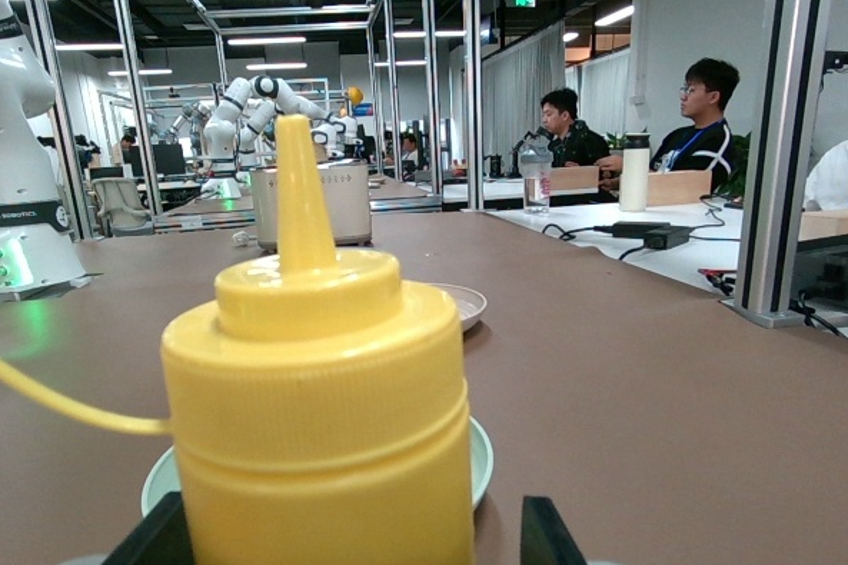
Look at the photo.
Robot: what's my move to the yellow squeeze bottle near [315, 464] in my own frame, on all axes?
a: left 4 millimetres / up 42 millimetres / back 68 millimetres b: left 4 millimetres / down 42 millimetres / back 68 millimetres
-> a: left 4 millimetres / up 42 millimetres / back 68 millimetres
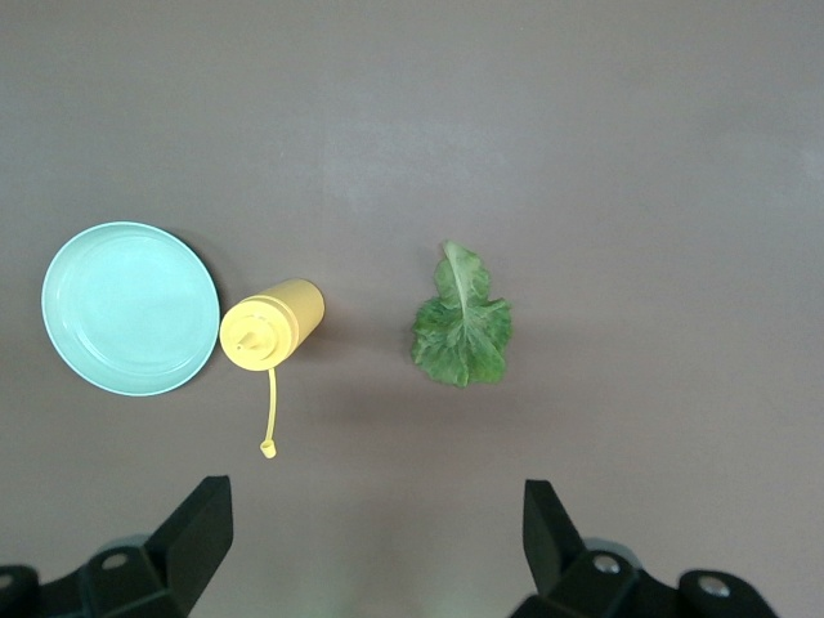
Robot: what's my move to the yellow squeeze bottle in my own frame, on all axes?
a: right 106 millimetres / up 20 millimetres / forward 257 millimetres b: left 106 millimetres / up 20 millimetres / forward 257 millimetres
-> b: left 106 millimetres / up 20 millimetres / forward 257 millimetres
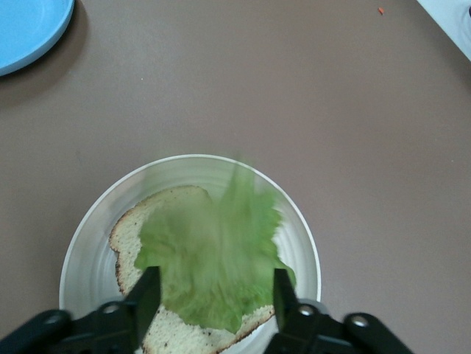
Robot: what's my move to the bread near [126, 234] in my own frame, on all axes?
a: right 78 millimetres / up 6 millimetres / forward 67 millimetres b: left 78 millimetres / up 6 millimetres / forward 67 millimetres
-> b: left 78 millimetres / up 6 millimetres / forward 67 millimetres
